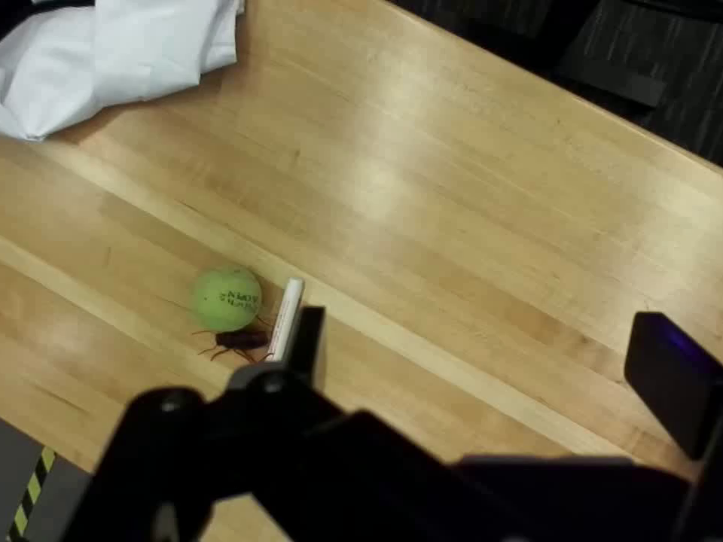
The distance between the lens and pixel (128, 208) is 57.6 cm.
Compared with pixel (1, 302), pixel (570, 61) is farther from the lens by 68.3 cm.
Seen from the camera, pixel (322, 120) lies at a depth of 52.1 cm.
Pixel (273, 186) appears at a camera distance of 54.1 cm.
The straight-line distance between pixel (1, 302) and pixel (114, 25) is 33.2 cm.
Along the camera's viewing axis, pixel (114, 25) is 51.1 cm out.
